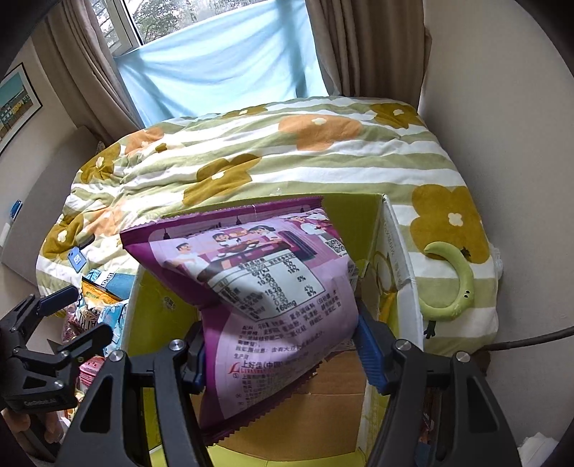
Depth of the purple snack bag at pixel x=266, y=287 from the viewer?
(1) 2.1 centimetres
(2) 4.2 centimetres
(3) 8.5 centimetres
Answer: 3
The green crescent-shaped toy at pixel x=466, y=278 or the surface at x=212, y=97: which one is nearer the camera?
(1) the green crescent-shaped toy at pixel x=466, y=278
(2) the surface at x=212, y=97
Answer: 1
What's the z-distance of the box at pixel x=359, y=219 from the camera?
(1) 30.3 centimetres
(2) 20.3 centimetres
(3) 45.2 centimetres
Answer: 2
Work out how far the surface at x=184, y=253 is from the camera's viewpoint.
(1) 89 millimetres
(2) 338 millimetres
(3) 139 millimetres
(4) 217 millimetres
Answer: 1
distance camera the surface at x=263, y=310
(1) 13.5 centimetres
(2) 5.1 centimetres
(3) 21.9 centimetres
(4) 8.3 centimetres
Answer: 4
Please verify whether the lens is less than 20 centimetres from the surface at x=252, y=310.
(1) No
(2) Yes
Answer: 2
